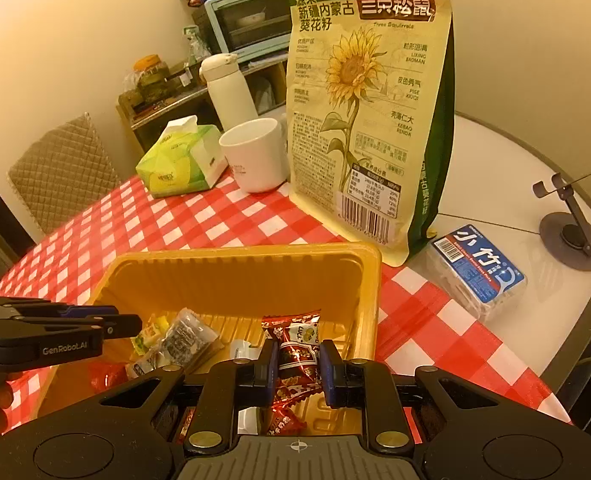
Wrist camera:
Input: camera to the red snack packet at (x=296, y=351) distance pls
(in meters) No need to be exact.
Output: The depth is 0.13 meters.
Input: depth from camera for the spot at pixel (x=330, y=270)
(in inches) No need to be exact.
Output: Its depth is about 9 inches.
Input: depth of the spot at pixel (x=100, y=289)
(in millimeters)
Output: Roughly 285 millimeters.
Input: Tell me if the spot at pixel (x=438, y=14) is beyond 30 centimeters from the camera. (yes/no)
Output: No
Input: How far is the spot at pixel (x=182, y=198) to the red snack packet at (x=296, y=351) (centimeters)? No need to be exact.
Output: I get 44 centimeters.
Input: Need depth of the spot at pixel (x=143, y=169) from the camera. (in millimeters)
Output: 501 millimeters, roughly.
